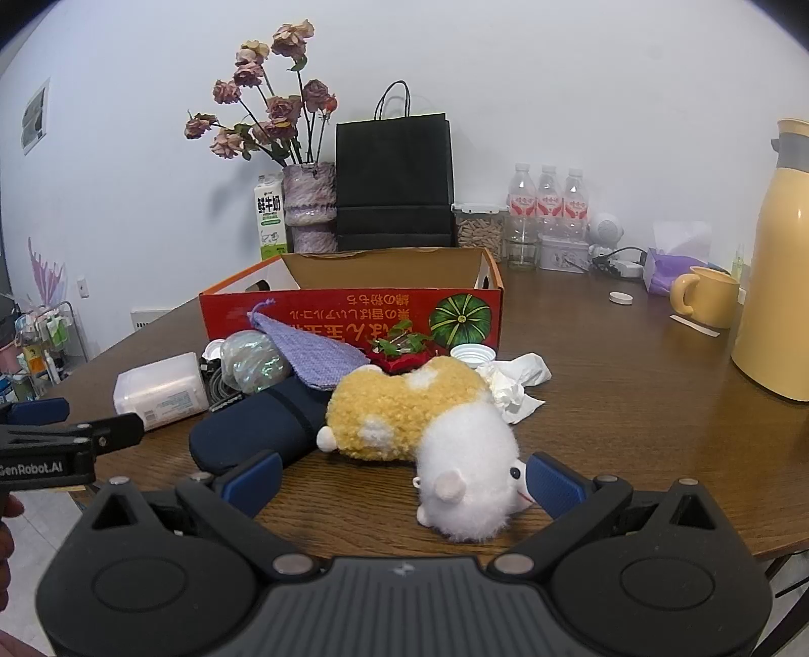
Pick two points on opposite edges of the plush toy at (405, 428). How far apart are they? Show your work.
Physical size ≈ 5.3 cm
Edges: (399, 375), (409, 460)
Size in pixels = sqrt((409 - 399)^2 + (460 - 375)^2) = 86 px
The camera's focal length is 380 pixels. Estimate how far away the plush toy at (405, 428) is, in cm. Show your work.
Depth = focal length * physical size / size in pixels = 380 * 5.3 / 86 = 23.4 cm
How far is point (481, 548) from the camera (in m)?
0.177
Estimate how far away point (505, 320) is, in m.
0.463
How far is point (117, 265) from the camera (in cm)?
113.0
